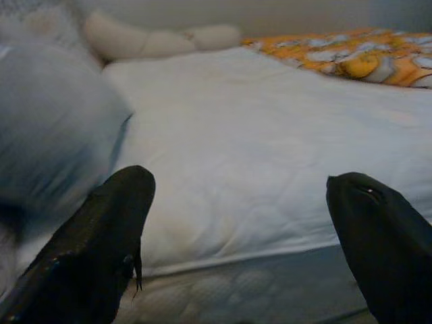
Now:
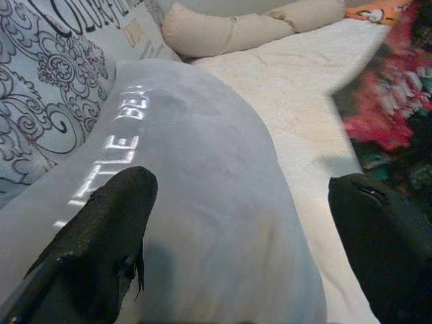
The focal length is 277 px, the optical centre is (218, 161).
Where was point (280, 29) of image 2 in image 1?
[187, 46]
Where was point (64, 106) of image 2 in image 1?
out of view
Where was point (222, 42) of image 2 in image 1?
[136, 50]
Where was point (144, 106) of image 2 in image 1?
out of view
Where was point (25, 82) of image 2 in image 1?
out of view
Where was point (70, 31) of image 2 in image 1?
out of view
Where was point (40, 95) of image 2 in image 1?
out of view
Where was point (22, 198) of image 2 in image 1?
out of view
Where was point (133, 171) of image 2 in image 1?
on the gripper
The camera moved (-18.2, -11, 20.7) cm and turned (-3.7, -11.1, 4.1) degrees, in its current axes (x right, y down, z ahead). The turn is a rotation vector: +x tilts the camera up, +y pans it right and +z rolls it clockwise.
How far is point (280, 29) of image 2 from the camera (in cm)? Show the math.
In image 1: (187, 46)
Lens distortion: small
Corrected for the turn = (187, 46) rotated by (3.7, 11.1, -4.1) degrees = (232, 26)
Disparity in x = 232 - 280 = -48 px
Pixels from centre = 232 - 218 = 14 px
Depth = (focal length × move right - pixels from centre × move ahead) / disparity = (277 × (-18.2) - 14 × 20.7) / (-48) = (-5041.4 - 289.8) / (-48) = -5331.2 / (-48) = 111.1 cm
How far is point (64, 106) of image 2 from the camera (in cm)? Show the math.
In image 1: out of view, so can't triangulate
Estimated depth ≈ 26.3 cm
